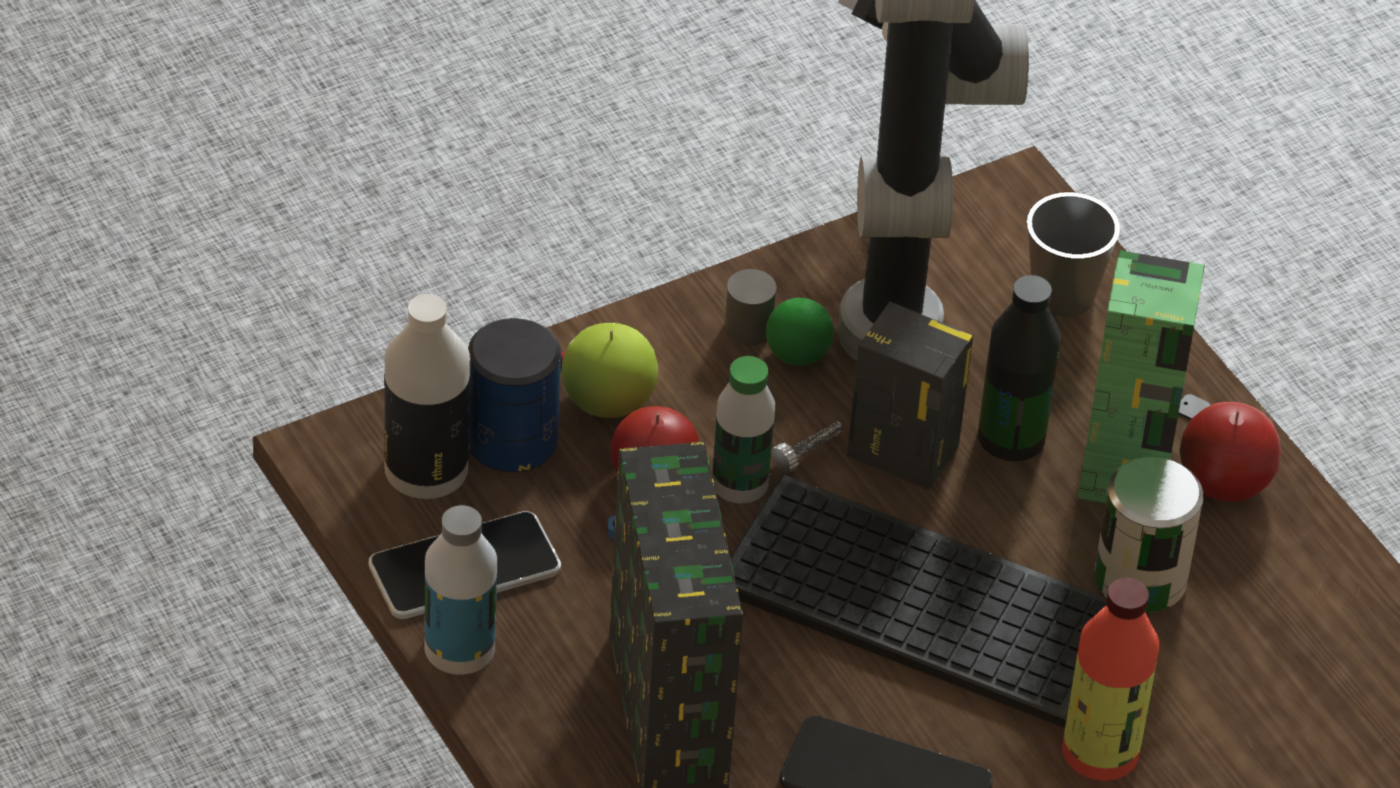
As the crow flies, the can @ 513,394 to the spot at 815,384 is 0.29 metres.
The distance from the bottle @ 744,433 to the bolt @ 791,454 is 0.08 metres.
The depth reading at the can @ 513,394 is 3.66 metres.
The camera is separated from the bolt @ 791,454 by 3.73 metres.
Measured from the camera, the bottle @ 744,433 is 3.66 metres away.
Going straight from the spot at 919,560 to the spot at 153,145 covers 1.44 metres.
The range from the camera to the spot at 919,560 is 3.66 metres.
